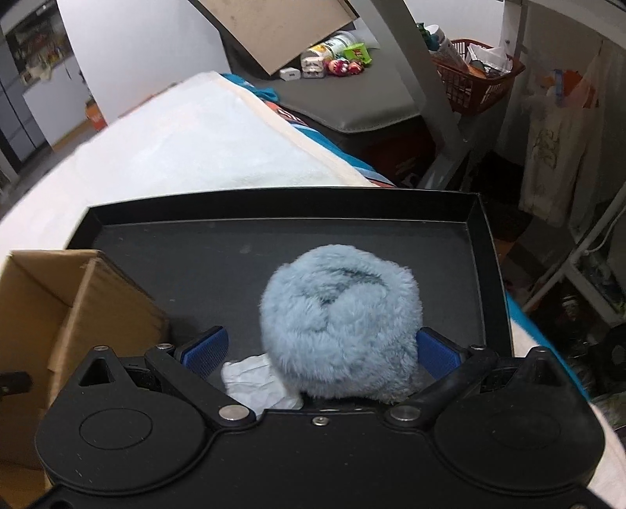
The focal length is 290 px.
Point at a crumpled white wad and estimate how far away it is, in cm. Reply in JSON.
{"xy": [254, 382], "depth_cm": 15.3}
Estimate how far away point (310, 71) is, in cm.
52.3
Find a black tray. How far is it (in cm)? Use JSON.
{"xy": [273, 258], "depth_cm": 23.2}
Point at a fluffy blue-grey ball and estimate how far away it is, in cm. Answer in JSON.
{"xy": [340, 333], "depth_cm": 12.3}
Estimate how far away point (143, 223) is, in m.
0.28
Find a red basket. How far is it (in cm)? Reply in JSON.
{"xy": [477, 82], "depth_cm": 31.6}
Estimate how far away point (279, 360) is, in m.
0.12
